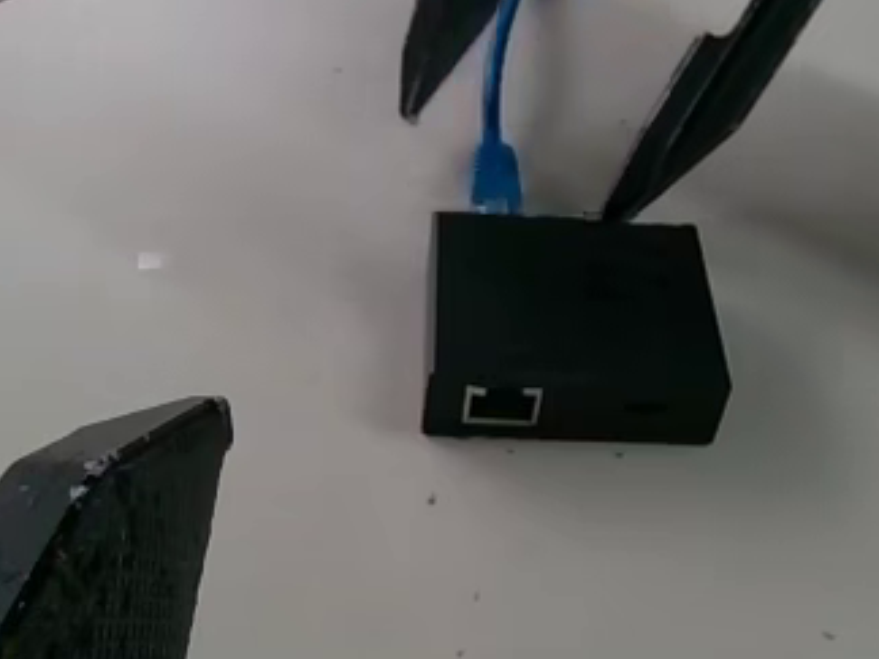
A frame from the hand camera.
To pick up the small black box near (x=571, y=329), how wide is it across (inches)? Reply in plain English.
Edge to edge, the small black box near (x=571, y=329) spans 2.1 in.
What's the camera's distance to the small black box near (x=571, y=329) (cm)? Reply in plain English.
The camera is separated from the small black box near (x=571, y=329) by 20.0 cm.
